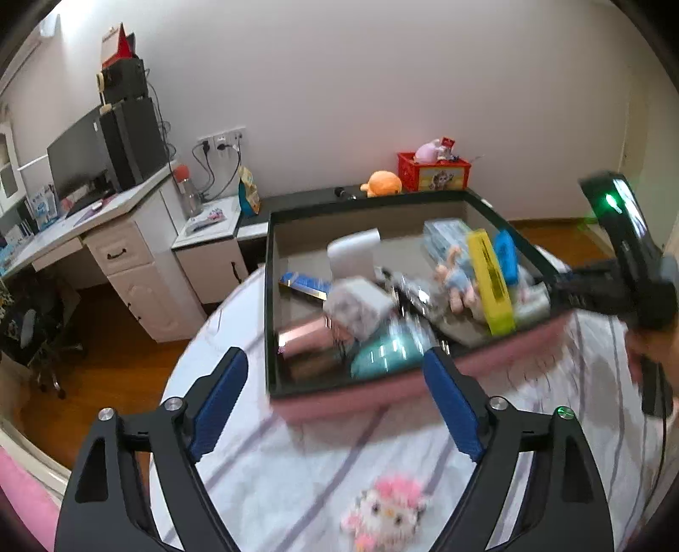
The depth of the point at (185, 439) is 5.7cm.
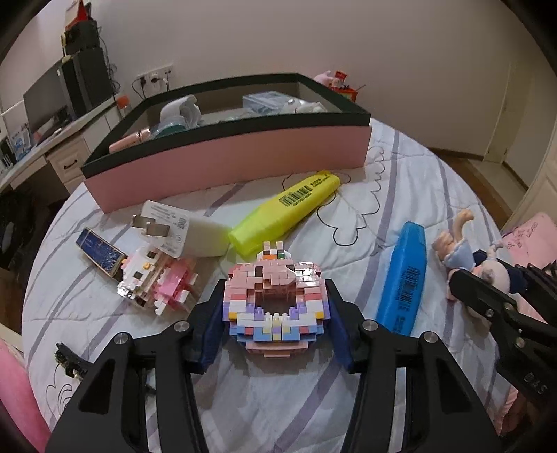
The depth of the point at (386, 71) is 106.9cm.
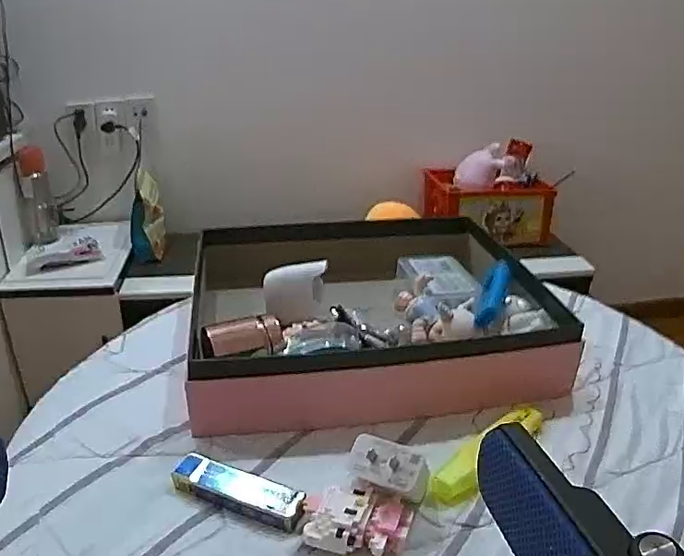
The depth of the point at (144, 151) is 144.2cm.
